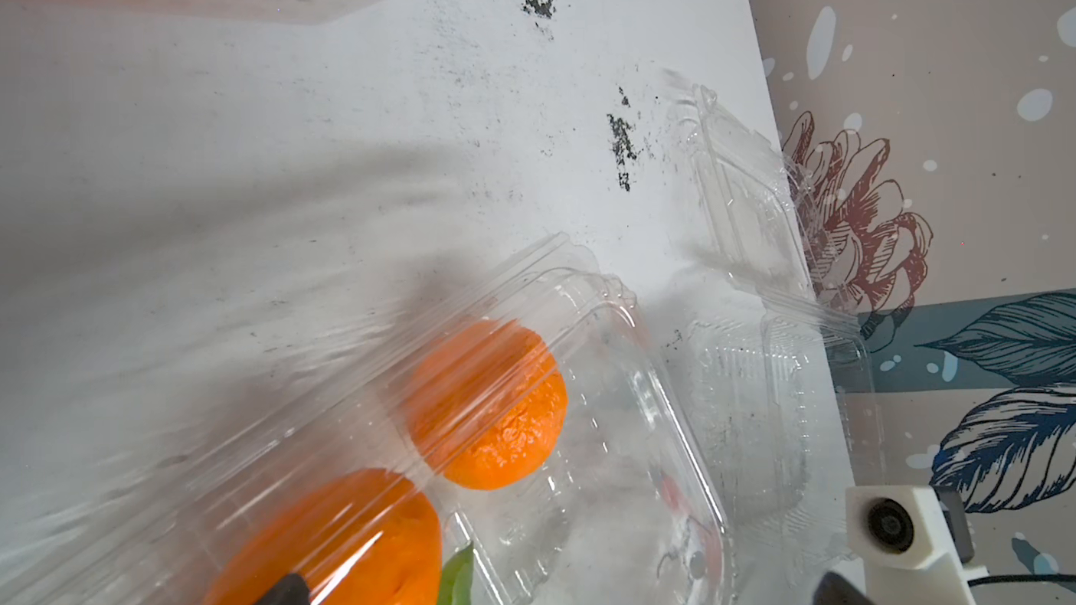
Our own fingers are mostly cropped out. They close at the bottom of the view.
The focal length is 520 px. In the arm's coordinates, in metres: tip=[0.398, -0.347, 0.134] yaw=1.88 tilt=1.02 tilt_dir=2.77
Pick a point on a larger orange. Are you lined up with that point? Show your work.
Larger orange: pixel (358, 559)
Spot straight below the gripper: (368, 546)
Gap right in the picture ≈ -0.002 m
Gap up in the picture ≈ -0.004 m
Picture right, in the arm's axes = (cos(yaw), sin(yaw)) = (cos(1.88), sin(1.88)) = (-0.304, 0.953)
Picture up, in the arm's axes = (-sin(yaw), cos(yaw)) = (-0.953, -0.304)
Move = gap right × picture right + gap up × picture up = -0.002 × (-0.304, 0.953) + (-0.004) × (-0.953, -0.304) = (0.004, -0.001) m
Goal = tip + move = (0.398, -0.347) + (0.004, -0.001) = (0.402, -0.348) m
Length of the move = √(0.004² + (-0.001)²) = 0.004 m
Lined up (within 0.02 m)? 0.004 < 0.02, so yes
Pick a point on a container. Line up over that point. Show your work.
Container: pixel (603, 566)
Spot straight below the gripper: (368, 546)
Gap right in the picture ≈ 0.151 m
Gap up in the picture ≈ -0.031 m
Picture right, in the arm's axes = (cos(yaw), sin(yaw)) = (cos(1.88), sin(1.88)) = (-0.304, 0.953)
Picture up, in the arm's axes = (-sin(yaw), cos(yaw)) = (-0.953, -0.304)
Move = gap right × picture right + gap up × picture up = 0.151 × (-0.304, 0.953) + (-0.031) × (-0.953, -0.304) = (-0.016, 0.153) m
Goal = tip + move = (0.398, -0.347) + (-0.016, 0.153) = (0.382, -0.194) m
Length of the move = √((-0.016)² + 0.153²) = 0.154 m
Lined up before moving (within 0.02 m)? 0.154 ≥ 0.02, so no
